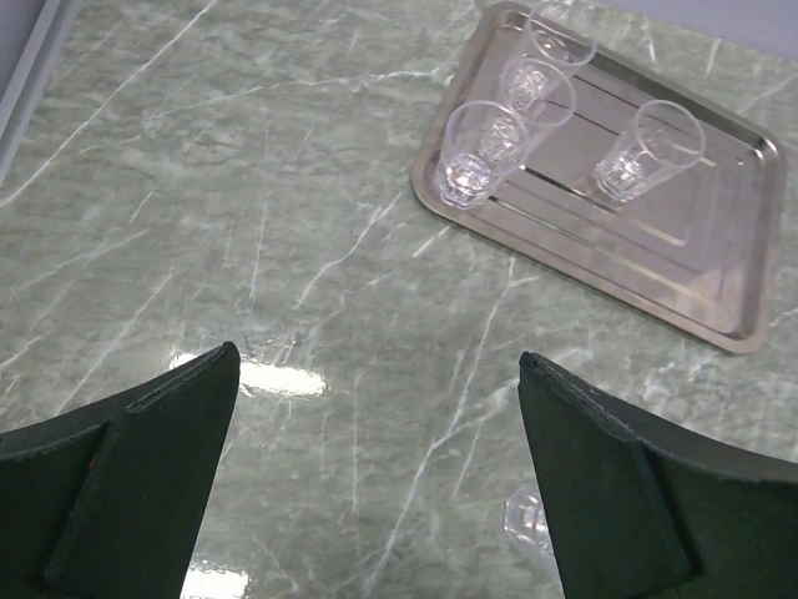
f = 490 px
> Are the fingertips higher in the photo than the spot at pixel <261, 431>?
yes
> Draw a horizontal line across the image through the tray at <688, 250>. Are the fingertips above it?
no
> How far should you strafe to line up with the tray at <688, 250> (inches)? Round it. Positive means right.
11
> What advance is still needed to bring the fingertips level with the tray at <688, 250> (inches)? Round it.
10
